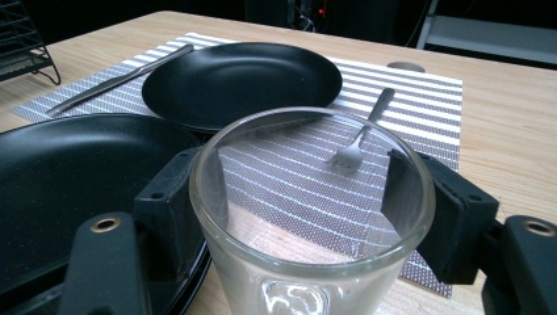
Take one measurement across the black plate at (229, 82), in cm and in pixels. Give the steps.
True size: about 20.9 cm
Edge pixels: (148, 105), (330, 61)
Size in the image = sqrt((330 - 148)^2 + (105 - 61)^2) = 187 px
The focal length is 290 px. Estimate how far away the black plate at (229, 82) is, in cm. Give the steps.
Depth = focal length * true size / size in the image = 290 * 20.9 / 187 = 32.4 cm
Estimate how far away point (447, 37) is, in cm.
150.3
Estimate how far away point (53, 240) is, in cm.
17.1
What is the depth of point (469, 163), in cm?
23.9
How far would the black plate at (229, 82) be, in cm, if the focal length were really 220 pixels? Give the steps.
Depth = focal length * true size / size in the image = 220 * 20.9 / 187 = 24.6 cm
